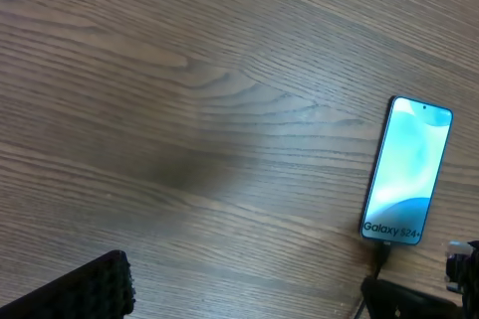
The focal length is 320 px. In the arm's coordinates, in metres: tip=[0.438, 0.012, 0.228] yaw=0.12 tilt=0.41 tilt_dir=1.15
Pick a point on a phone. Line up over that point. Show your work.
Phone: pixel (416, 132)
Going straight down, the gripper lands at: (235, 163)
Gap right in the picture ≈ 0.191 m
Gap up in the picture ≈ 0.031 m
Picture right, in the arm's axes = (cos(yaw), sin(yaw)) = (cos(0.12), sin(0.12)) = (0.993, 0.120)
Picture up, in the arm's axes = (-sin(yaw), cos(yaw)) = (-0.120, 0.993)
Move = gap right × picture right + gap up × picture up = 0.191 × (0.993, 0.120) + 0.031 × (-0.120, 0.993) = (0.186, 0.054) m
New position = tip + move = (0.438, 0.012) + (0.186, 0.054) = (0.624, 0.066) m
Length of the move = √(0.186² + 0.054²) = 0.194 m
Lined up before the move (within 0.02 m)? 0.194 ≥ 0.02, so no
